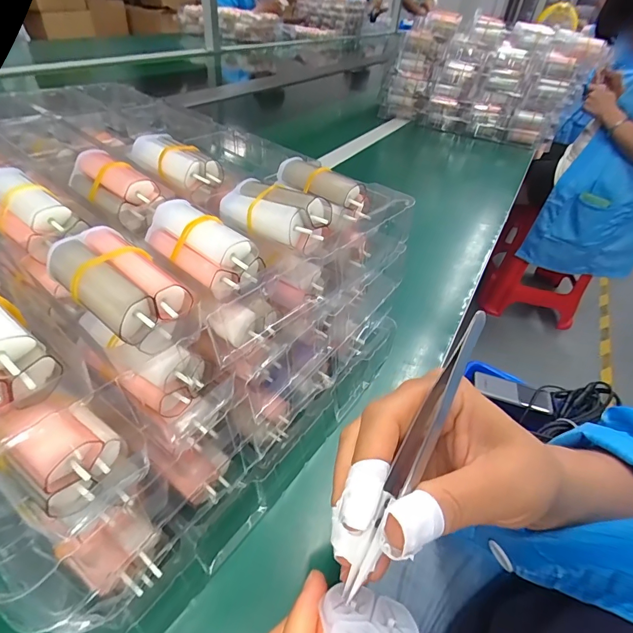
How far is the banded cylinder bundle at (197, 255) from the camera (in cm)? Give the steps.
Opposite edges: (158, 205), (255, 282)
Actual size ≈ 6.6 cm
Apparent size = √((255 − 158)² + (282 − 205)²) = 124 px
Focal length ≈ 390 px
Distance = focal length × actual size ÷ apparent size = 390 × 6.6 ÷ 124 = 20.8 cm
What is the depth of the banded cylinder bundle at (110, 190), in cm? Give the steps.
Opposite edges: (76, 159), (152, 213)
Actual size ≈ 6.1 cm
Apparent size = √((152 − 76)² + (213 − 159)²) = 93 px
Distance = focal length × actual size ÷ apparent size = 390 × 6.1 ÷ 93 = 25.6 cm
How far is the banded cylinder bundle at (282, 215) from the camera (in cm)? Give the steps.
Opposite edges: (220, 202), (323, 237)
Actual size ≈ 6.4 cm
Apparent size = √((323 − 220)² + (237 − 202)²) = 109 px
Distance = focal length × actual size ÷ apparent size = 390 × 6.4 ÷ 109 = 22.9 cm
